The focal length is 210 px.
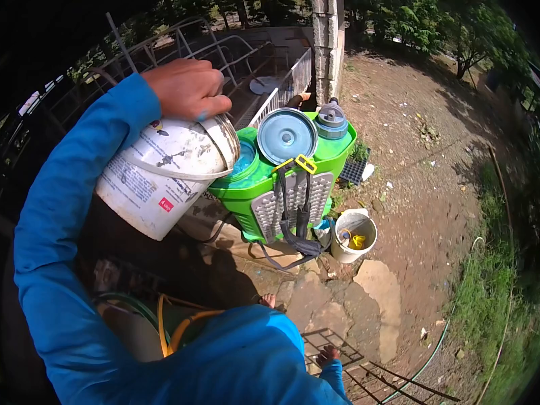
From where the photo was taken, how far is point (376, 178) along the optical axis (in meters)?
1.873

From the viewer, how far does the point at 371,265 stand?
147.2cm

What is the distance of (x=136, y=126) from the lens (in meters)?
0.177

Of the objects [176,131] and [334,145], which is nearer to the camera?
[176,131]

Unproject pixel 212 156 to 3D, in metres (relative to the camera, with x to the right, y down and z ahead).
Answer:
(-0.078, -0.064, 0.272)

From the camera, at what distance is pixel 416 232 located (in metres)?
1.588

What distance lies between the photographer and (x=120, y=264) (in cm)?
141.2

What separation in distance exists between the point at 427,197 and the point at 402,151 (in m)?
0.628

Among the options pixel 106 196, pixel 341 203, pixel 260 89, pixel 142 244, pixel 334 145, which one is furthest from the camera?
pixel 260 89

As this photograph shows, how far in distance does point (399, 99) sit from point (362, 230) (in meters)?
2.537

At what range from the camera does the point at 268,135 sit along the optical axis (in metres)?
0.439

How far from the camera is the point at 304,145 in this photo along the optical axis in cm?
44.7

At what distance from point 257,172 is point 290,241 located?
0.227 meters

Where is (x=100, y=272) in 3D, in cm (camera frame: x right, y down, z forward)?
(-148.4, 59.9, 128.7)

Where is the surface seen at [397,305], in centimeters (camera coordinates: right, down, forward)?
(104.5, 81.2, 128.5)

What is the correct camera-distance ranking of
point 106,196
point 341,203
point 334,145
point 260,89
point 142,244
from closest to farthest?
point 106,196 → point 334,145 → point 142,244 → point 341,203 → point 260,89

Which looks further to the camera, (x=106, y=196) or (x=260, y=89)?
(x=260, y=89)

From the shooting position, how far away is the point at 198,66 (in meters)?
0.200

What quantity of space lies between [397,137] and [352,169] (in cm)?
104.1

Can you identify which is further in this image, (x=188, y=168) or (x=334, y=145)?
(x=334, y=145)

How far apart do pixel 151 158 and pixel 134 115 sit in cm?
6.4

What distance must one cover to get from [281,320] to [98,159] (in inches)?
21.88

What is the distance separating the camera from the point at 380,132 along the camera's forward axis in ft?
7.241
